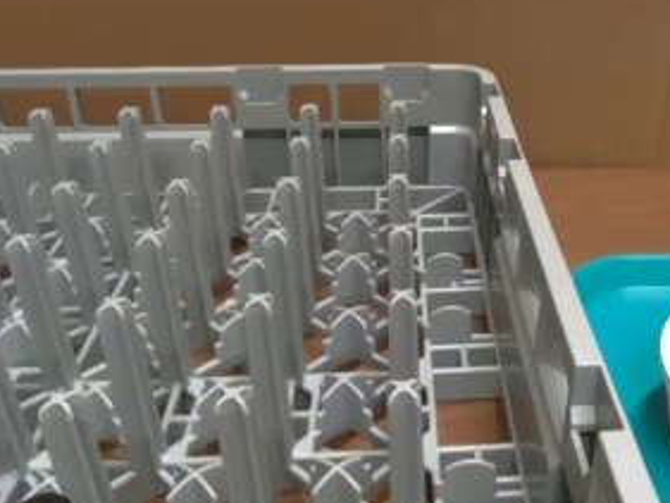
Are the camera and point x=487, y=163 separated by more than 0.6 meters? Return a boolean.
false
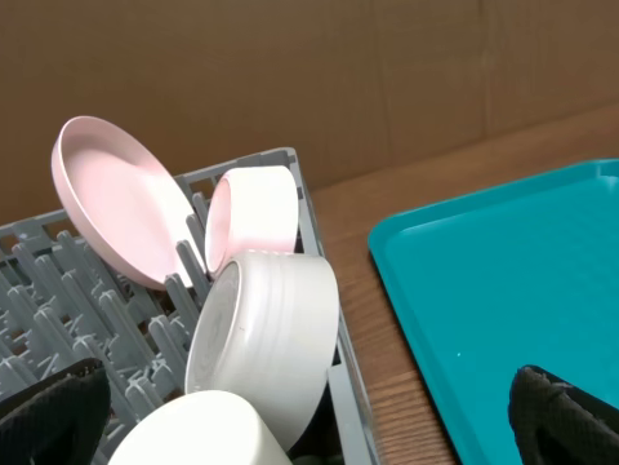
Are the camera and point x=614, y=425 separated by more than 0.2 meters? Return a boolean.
false
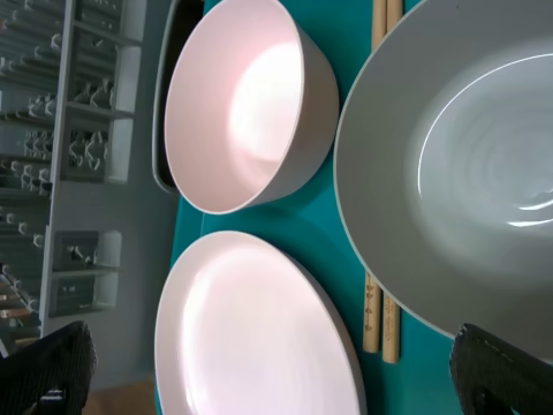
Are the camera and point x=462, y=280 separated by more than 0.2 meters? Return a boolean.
false
